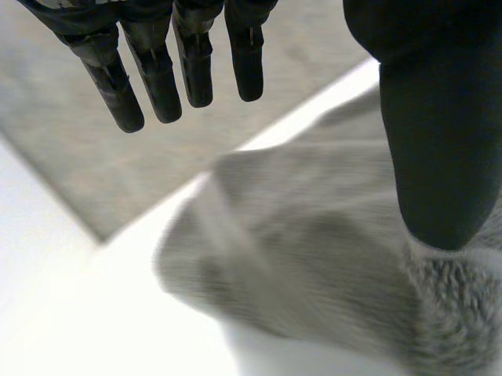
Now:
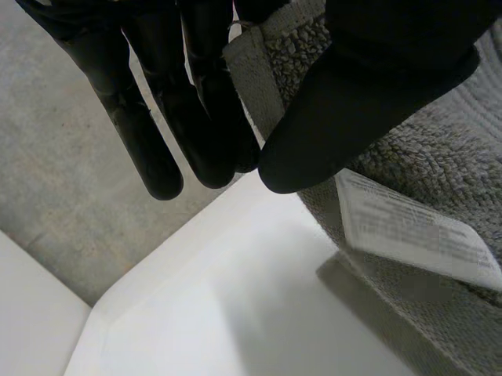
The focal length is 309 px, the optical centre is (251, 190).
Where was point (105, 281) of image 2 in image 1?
[114, 228]
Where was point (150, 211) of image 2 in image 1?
[151, 177]
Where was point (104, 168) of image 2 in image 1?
[119, 141]
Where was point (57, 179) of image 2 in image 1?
[84, 147]
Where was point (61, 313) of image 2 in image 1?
[81, 245]
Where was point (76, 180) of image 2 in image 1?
[98, 149]
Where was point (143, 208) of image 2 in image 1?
[146, 175]
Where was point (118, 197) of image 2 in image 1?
[128, 164]
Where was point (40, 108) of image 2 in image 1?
[75, 93]
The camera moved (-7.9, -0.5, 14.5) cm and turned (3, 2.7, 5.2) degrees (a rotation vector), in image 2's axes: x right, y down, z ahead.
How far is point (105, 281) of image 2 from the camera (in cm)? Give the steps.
Match in image 1: (114, 228)
Lens distortion: small
With the camera's turn undone = (114, 228) rotated by (-3, -2.7, -5.2) degrees = (100, 259)
Parallax in y = 259 - 281 = -22 px
Pixels from centre = 259 - 190 = 69 px
Depth = (focal length * move down - pixels from centre * move ahead) / parallax = (309 * (-0.5) - 69 * 14.5) / (-22) = (-154.5 - 1000.5) / (-22) = -1155 / (-22) = 52.5 cm
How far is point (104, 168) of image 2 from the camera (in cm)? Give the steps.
Match in image 1: (119, 141)
Lens distortion: small
With the camera's turn undone = (119, 141) rotated by (-3, -2.7, -5.2) degrees = (99, 170)
Parallax in x = 99 - 104 = -5 px, too small to triangulate
Depth by eye: about 49.0 cm
